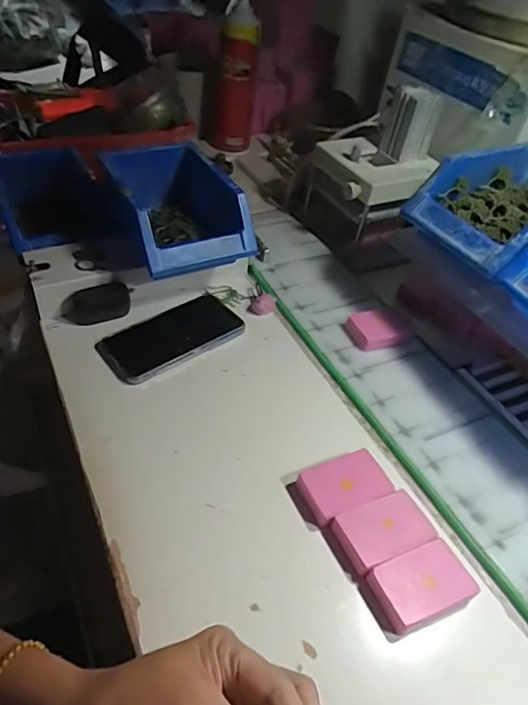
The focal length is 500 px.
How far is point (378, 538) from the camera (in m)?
0.382
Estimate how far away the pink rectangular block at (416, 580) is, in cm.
36.4
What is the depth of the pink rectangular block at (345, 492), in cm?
42.0
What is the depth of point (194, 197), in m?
0.545
